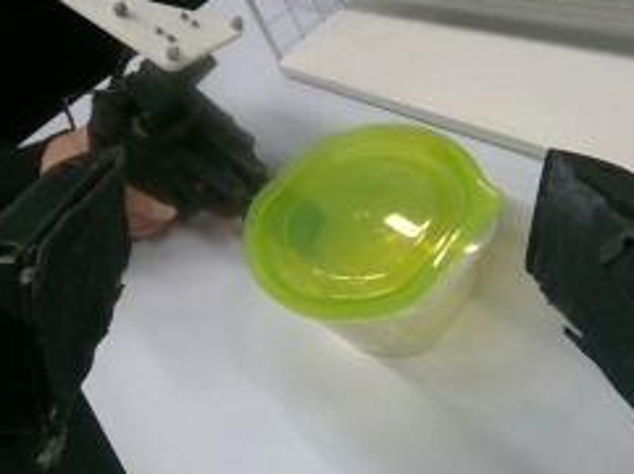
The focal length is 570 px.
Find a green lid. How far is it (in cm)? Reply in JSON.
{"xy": [372, 211], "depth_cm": 24.6}
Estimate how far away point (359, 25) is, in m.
0.451
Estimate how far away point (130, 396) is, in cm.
30.2
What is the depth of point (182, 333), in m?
0.319
